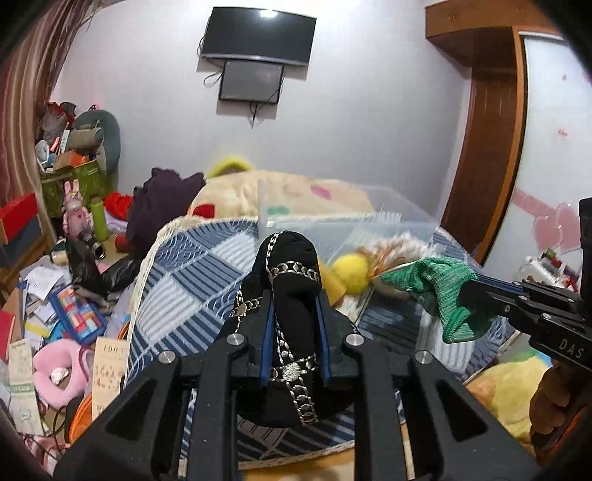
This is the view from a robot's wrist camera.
Q1. How far away does pixel [375, 263] sit from the point where this was shot (centimetres)? Roughly is fine. Tell me briefly.
A1. It's roughly 23 cm from the lens.

Q2. 30 cm — is pixel [136, 271] closer than that to the camera?
A2. No.

Q3. What is the depth value of pixel [323, 188] (centimetres)? Roughly is fine. Tell me briefly.
A3. That's 91 cm.

Q4. Tell me how much more distant pixel [344, 161] is than pixel [345, 415]. In centimetres, please. Roughly is fine. Tell me briefly.
A4. That's about 155 cm.

Q5. I wonder if pixel [343, 82] is further away from the camera than pixel [135, 120].
A5. Yes.

Q6. If you measured straight from pixel [343, 82] to pixel [375, 263] with a ruler, what would you get (centimetres)? Roughly is fine. Tell me briefly.
A6. Best guess: 166 cm.

